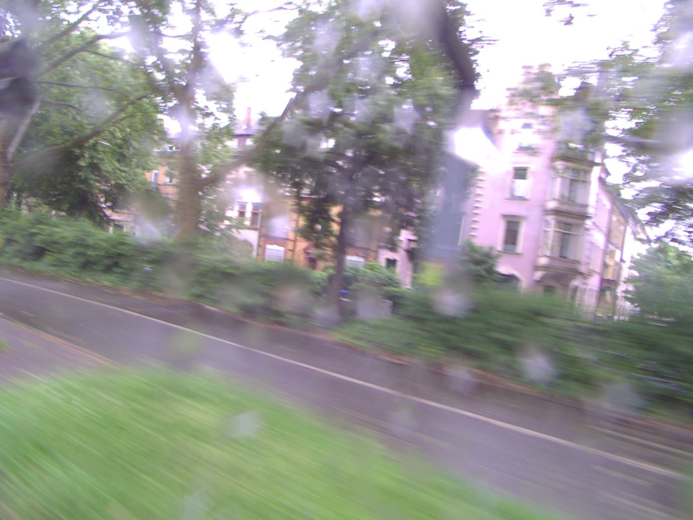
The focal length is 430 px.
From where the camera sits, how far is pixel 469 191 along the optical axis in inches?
273

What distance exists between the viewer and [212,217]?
2664 centimetres

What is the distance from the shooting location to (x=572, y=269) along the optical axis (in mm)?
28662

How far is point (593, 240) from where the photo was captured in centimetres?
3550

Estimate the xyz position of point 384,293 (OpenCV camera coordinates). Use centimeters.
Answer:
(237, 199, 2649)

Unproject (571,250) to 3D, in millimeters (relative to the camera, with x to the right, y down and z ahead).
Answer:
(14898, -564, 28802)

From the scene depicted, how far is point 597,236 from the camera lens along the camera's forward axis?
121 feet

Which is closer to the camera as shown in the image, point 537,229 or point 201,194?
point 201,194

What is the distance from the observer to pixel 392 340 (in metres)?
6.60

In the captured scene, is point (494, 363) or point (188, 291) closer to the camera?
point (494, 363)

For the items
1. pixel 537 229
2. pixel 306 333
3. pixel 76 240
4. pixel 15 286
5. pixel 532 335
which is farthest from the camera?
pixel 537 229

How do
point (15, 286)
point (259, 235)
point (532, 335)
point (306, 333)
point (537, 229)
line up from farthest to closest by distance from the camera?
point (259, 235), point (537, 229), point (15, 286), point (306, 333), point (532, 335)

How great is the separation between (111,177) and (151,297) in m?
24.6

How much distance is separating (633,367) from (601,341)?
0.48 metres

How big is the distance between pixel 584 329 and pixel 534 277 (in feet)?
83.8

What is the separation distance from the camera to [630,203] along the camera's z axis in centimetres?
2129

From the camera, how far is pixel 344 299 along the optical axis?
24897 mm

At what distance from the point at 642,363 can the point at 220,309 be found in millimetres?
6955

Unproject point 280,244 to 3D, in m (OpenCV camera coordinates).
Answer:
(-6.01, -1.36, 38.48)

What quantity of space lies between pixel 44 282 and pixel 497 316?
10.1m

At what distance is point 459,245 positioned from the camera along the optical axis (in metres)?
6.86

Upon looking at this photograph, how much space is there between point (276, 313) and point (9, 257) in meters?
10.3

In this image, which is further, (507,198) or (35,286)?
(507,198)
